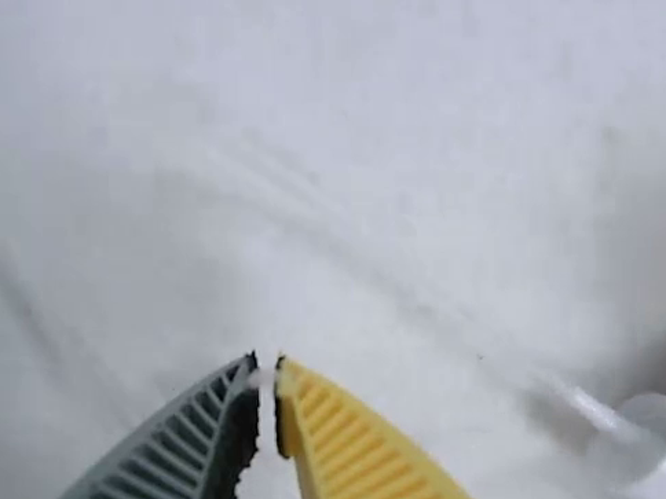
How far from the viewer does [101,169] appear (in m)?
0.151

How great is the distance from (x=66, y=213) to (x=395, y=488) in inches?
4.16

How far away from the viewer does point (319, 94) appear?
0.149 m

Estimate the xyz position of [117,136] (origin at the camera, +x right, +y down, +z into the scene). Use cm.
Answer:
(-5.2, -2.7, 15.0)

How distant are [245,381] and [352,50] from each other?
0.261 feet

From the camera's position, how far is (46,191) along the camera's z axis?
0.499 feet

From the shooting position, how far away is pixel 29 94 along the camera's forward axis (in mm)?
148

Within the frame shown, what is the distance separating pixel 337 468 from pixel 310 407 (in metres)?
0.017

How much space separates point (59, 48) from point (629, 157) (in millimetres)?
135

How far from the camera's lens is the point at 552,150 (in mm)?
149

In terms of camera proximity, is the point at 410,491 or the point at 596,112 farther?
the point at 596,112

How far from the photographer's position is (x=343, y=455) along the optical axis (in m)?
0.104

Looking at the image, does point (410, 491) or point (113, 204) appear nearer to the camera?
point (410, 491)

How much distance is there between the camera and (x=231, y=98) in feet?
0.488

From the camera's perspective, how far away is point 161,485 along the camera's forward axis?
9.2cm

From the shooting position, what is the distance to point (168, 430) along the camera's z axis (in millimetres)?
104

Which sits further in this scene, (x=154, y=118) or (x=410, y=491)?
(x=154, y=118)

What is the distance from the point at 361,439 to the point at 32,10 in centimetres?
12.2

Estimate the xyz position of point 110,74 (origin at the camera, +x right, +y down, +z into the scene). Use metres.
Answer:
(-0.052, -0.041, 0.147)

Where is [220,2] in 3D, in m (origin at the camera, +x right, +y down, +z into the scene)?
(-0.026, -0.056, 0.145)
